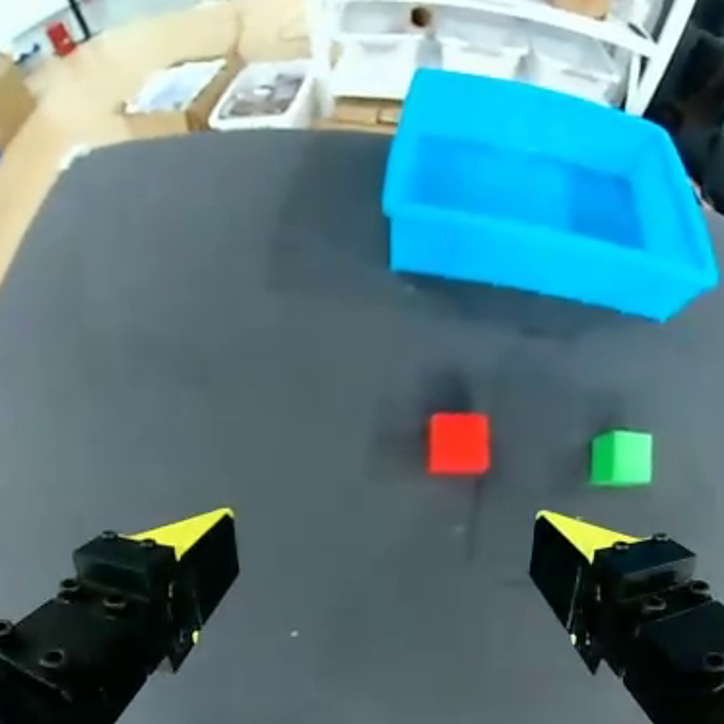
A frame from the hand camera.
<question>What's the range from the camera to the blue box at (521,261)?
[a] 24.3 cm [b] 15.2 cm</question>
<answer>a</answer>
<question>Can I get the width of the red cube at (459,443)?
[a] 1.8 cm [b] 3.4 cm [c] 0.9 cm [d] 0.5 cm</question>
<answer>b</answer>
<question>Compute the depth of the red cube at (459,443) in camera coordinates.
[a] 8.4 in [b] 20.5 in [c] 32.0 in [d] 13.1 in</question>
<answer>a</answer>
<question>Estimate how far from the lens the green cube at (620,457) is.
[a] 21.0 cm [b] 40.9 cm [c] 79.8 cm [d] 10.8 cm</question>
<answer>a</answer>
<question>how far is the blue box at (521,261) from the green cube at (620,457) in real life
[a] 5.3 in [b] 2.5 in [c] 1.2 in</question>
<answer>a</answer>
